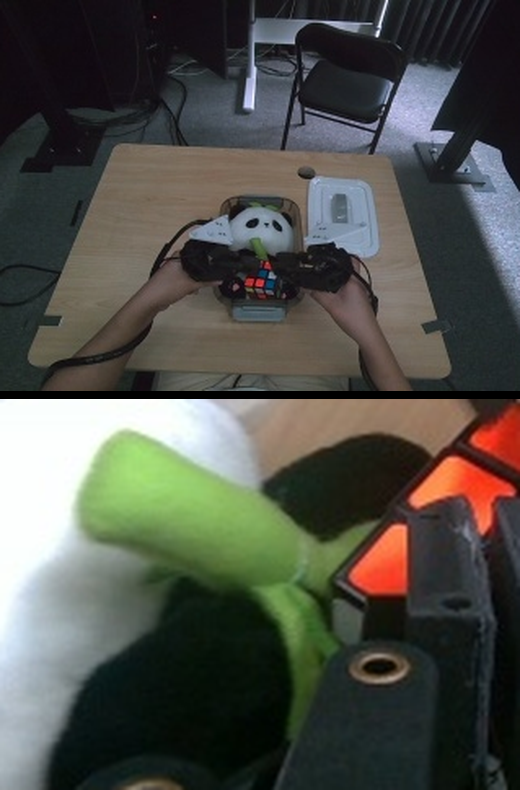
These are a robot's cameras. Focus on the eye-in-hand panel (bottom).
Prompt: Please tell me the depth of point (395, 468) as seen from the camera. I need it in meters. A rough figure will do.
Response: 0.18 m

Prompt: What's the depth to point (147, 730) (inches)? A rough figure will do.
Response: 5 in

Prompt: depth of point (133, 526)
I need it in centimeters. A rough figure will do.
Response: 11 cm

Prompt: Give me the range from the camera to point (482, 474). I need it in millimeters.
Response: 124 mm

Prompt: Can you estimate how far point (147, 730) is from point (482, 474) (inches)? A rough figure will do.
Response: 3 in

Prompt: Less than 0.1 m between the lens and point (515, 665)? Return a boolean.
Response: true

